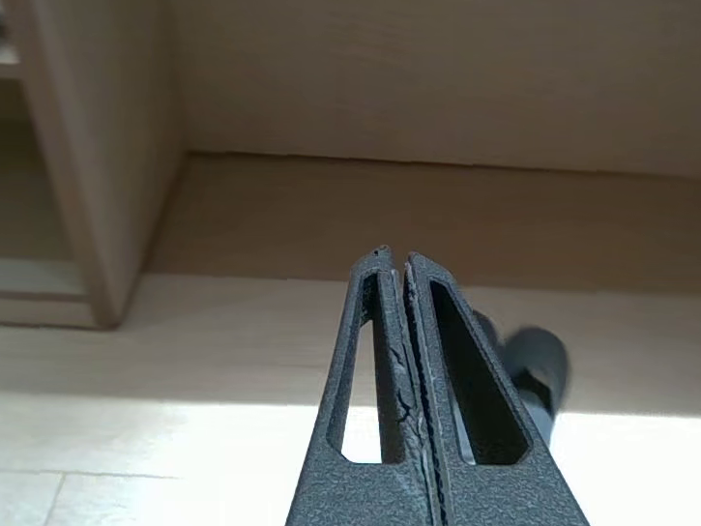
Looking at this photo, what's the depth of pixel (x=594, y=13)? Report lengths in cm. 117.5 cm
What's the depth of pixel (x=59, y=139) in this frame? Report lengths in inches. 30.1 in
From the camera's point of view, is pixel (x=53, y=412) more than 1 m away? No
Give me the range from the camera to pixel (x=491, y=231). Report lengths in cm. 121.3 cm
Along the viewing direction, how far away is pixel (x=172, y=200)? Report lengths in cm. 123.6 cm
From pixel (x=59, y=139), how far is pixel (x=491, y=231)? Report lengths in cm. 77.5 cm
